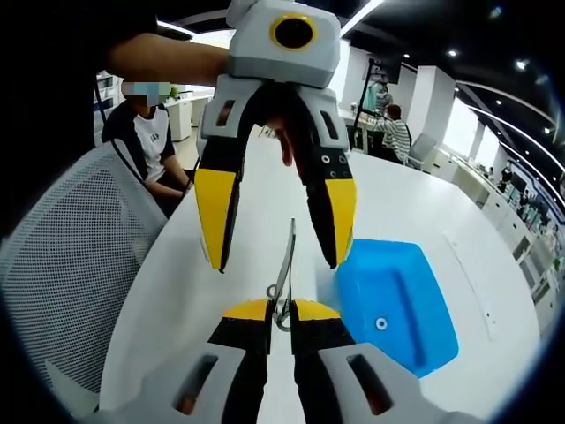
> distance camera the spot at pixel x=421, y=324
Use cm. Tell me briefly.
It's about 15.3cm away.
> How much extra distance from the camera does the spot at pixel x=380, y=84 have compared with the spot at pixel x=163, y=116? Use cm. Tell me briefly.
About 68.0cm further away.
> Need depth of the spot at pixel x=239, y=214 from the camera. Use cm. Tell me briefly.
It's roughly 29.6cm from the lens.
